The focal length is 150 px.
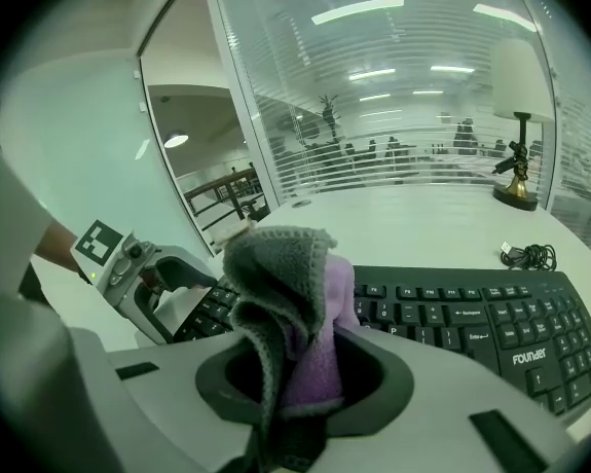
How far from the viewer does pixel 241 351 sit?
0.06 meters

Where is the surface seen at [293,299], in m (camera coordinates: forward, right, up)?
(0.069, -0.001, -0.029)

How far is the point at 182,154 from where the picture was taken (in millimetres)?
2757

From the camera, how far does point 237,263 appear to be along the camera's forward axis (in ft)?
0.23

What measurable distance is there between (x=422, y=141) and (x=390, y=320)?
51.8 centimetres

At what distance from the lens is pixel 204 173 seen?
3.23m

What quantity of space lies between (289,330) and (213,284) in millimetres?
176

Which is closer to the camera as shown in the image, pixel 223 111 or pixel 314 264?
pixel 314 264

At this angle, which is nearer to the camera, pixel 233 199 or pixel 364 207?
pixel 364 207

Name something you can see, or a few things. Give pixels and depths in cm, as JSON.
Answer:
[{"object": "bunched cloth", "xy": [287, 288], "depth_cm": 6.7}]

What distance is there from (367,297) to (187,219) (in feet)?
4.70

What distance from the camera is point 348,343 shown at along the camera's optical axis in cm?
6.5

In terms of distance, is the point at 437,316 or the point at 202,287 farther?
the point at 202,287

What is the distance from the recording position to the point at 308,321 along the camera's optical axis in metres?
0.07

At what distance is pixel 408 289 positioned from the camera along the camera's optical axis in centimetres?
10.7

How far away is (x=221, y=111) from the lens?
9.222 feet

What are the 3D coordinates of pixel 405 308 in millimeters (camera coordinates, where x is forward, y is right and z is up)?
(95, 84, -55)

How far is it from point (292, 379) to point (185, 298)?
0.24 meters
